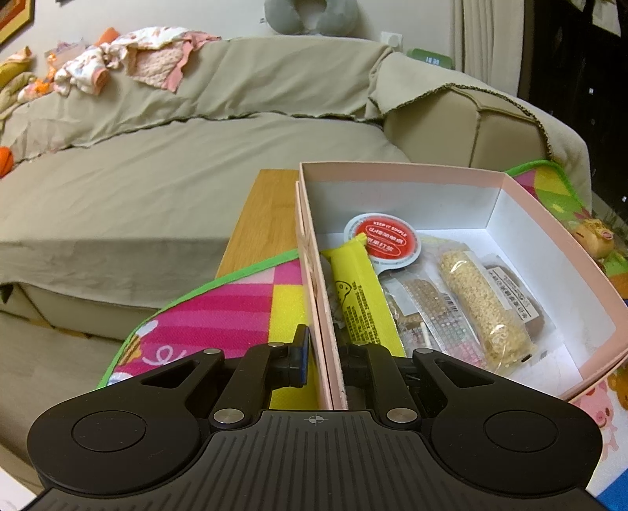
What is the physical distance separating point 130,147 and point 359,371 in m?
0.833

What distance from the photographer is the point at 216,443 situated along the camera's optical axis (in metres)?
0.050

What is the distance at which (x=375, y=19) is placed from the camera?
2.617 ft

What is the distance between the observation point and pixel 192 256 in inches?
16.92

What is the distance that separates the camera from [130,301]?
1.640 ft

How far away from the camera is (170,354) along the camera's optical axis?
152mm

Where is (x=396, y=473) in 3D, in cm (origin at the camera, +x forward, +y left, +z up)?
(4.2, -1.5, -3.8)

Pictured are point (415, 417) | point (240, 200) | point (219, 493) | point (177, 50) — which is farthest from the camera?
point (177, 50)

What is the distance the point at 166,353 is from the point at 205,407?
98 mm

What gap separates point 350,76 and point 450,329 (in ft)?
2.785

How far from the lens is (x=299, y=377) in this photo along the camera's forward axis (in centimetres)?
9.5

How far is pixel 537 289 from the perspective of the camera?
17.9 centimetres

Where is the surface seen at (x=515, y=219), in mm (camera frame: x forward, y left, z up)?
(194, -162, 33)

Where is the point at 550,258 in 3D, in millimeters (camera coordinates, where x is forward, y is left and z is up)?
(164, -173, 2)

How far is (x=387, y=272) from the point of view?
19.4 centimetres

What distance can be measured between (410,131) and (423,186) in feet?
1.431

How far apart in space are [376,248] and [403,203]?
0.049m

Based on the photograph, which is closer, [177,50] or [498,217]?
[498,217]

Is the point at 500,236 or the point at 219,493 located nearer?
the point at 219,493

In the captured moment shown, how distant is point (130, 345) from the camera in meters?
0.163

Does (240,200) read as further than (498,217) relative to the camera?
Yes

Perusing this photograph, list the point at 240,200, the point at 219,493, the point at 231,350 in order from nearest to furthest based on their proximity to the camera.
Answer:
the point at 219,493 < the point at 231,350 < the point at 240,200

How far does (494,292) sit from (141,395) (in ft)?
0.639
